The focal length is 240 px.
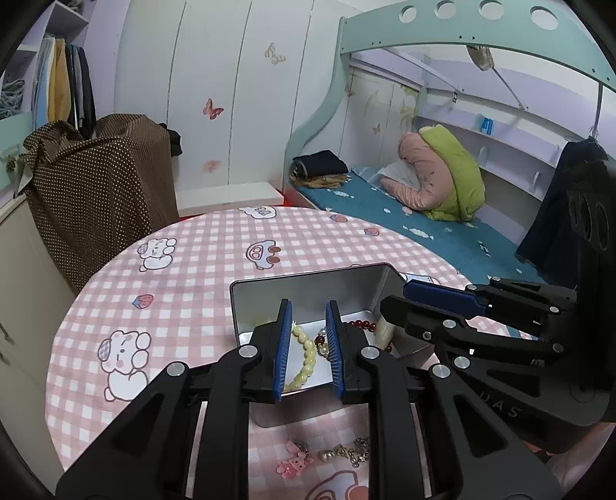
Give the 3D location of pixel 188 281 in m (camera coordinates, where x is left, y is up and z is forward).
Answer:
(0.142, -0.040, 0.252)

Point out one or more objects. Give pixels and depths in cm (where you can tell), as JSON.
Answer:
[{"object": "pink charm", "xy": [295, 467]}, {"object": "brown dotted cover", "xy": [96, 185]}, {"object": "red bead bracelet", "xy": [358, 324]}, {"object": "pale bead bracelet", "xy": [307, 345]}, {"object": "open metal tin", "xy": [308, 275], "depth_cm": 18.8}]

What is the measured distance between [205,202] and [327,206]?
0.645 metres

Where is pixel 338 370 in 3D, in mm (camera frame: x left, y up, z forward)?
(-11, -44, 75)

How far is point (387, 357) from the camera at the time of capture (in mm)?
75

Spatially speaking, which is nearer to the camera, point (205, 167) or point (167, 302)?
point (167, 302)

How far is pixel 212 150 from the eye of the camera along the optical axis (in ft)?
4.119

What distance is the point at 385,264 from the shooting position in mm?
212

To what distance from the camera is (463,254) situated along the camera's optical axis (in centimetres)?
96.3

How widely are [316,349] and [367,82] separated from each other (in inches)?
70.82

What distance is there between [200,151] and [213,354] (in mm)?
1356

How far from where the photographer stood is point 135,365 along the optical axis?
0.148 metres

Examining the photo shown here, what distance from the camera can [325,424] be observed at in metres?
0.142

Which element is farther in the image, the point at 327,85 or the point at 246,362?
the point at 327,85

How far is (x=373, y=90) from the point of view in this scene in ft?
4.690

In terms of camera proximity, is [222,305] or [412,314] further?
[222,305]

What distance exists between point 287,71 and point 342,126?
560mm

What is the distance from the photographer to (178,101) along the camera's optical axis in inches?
39.06
